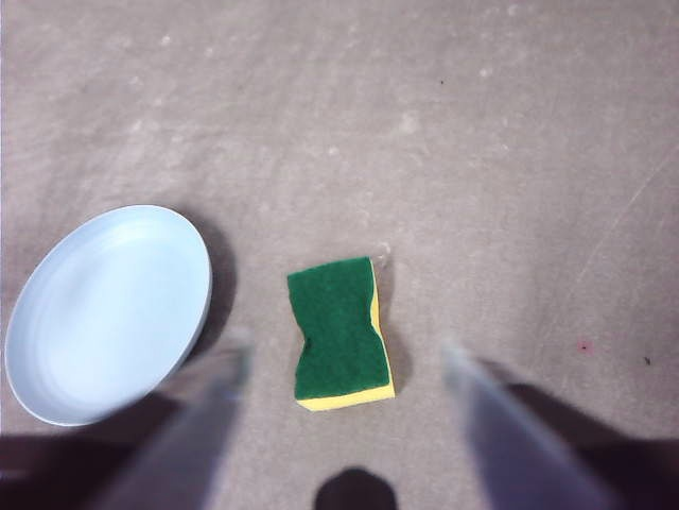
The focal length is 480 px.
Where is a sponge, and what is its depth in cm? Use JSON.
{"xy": [340, 330], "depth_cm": 34.4}
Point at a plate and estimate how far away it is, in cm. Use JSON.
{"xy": [105, 312], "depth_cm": 44.2}
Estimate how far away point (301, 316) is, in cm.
35.4
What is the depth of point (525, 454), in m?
0.09
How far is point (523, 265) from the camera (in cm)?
36.0
